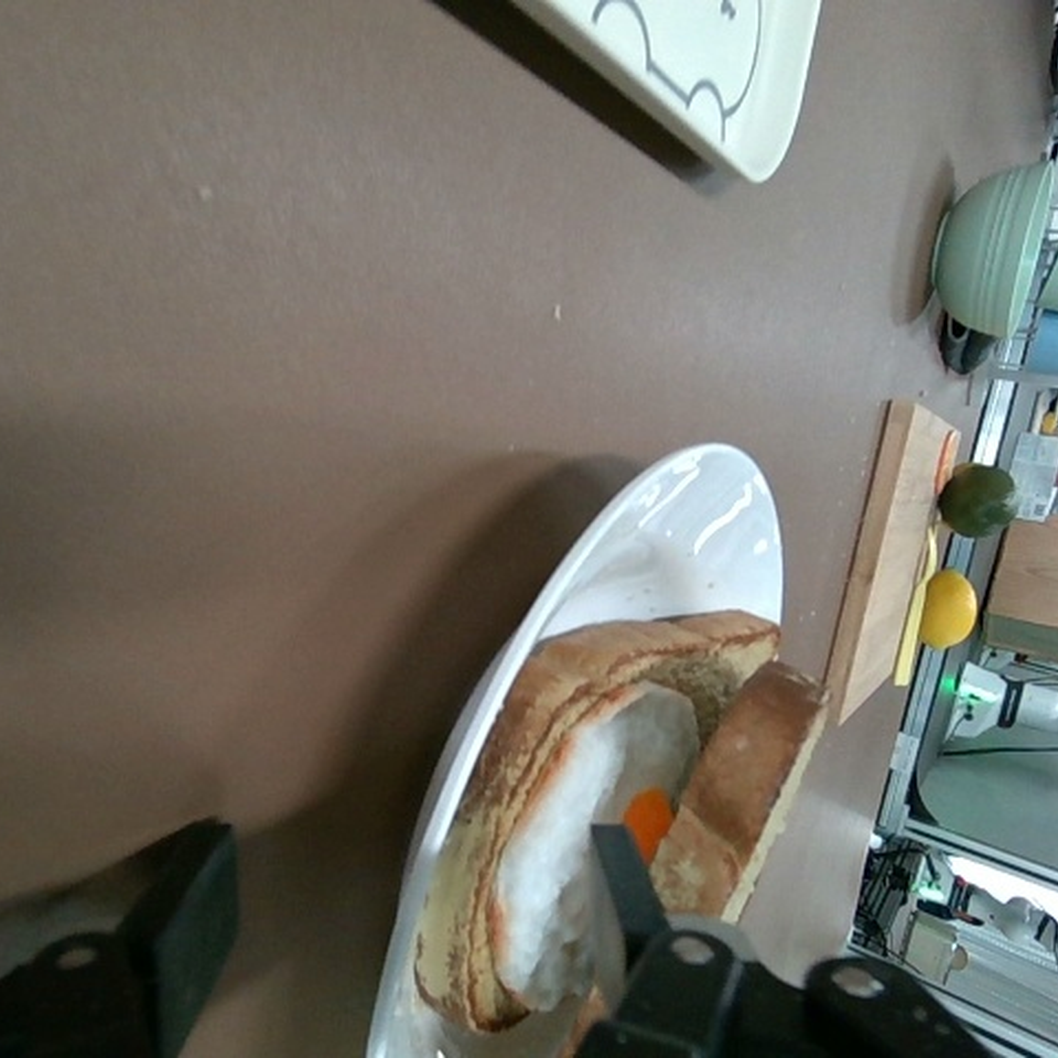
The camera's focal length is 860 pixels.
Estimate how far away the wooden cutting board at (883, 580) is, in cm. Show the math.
True span ≈ 23.5 cm
Edges: (850, 715), (926, 412)
Span in the image = √((926 - 850)² + (715 - 412)²) = 312 px
Depth = focal length · true span / span in the image = 860 · 23.5 / 312 = 64.8 cm
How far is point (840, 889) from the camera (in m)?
1.003
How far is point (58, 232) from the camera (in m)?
0.105
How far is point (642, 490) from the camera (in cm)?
17.8
